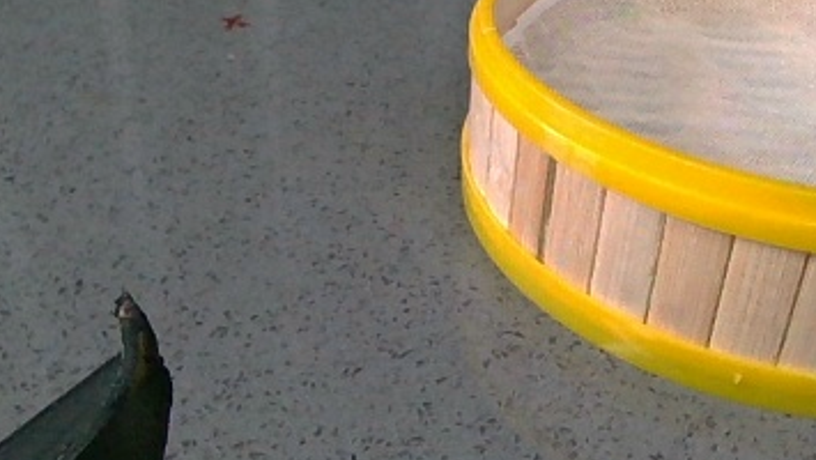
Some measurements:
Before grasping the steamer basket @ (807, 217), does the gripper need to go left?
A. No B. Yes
A
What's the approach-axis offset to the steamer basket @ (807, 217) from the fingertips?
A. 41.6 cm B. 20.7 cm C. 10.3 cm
C
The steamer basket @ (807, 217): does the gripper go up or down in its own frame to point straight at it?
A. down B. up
A
